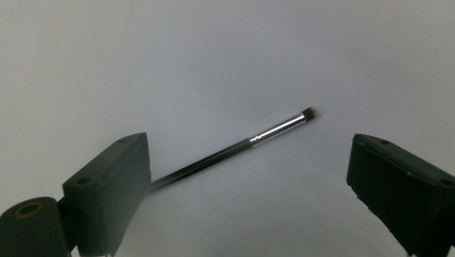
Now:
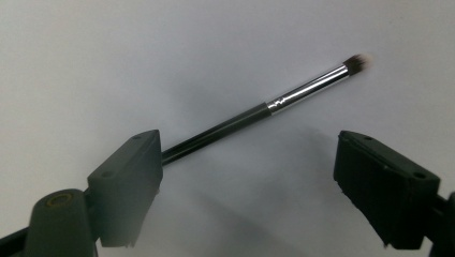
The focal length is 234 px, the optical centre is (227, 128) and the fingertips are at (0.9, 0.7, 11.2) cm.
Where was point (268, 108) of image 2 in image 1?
[250, 142]
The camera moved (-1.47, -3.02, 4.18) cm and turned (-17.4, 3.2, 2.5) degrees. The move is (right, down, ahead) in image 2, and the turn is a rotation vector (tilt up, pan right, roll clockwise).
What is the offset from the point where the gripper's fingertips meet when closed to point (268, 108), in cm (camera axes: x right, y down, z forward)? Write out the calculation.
Match in image 1: (250, 142)
Lens distortion: small
With the camera's turn undone = (250, 142) rotated by (17.4, -3.2, -2.5) degrees = (236, 69)
Parallax in y = 69 - 108 = -39 px
Pixels from centre = 69 - 128 = -59 px
Depth = (focal length * move down - pixels from centre * move ahead) / parallax = (234 * (-3.02) - (-59) * 4.18) / (-39) = (-706.68 - (-246.62)) / (-39) = -460.06 / (-39) = 11.8 cm
Right of the camera = (x - centre x) * depth / focal length = (268 - 227) * 11.8 / 234 = 2.1 cm
Down from the camera = (y - centre y) * depth / focal length = (108 - 128) * 11.8 / 234 = -1.0 cm
Offset = (right, down, depth) - fingertips = (2.1, -1.0, 11.8) - (0.9, 0.7, 11.2) = (1.2, -1.7, 0.6) cm
Between the fingers? maybe
